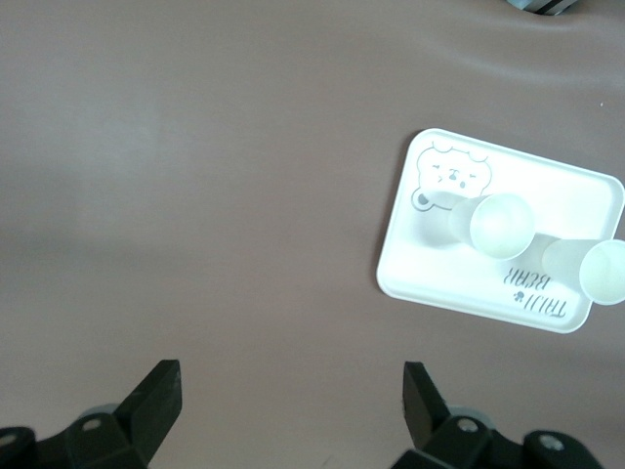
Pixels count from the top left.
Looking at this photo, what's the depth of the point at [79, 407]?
19.4 inches

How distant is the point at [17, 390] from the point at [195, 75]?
18.1 inches

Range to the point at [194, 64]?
17.8 inches

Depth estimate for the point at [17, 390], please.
19.1 inches

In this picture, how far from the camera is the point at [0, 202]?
17.9 inches

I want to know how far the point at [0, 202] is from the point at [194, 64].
11.4 inches

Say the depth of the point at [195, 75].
17.8 inches

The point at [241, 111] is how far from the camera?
18.2 inches

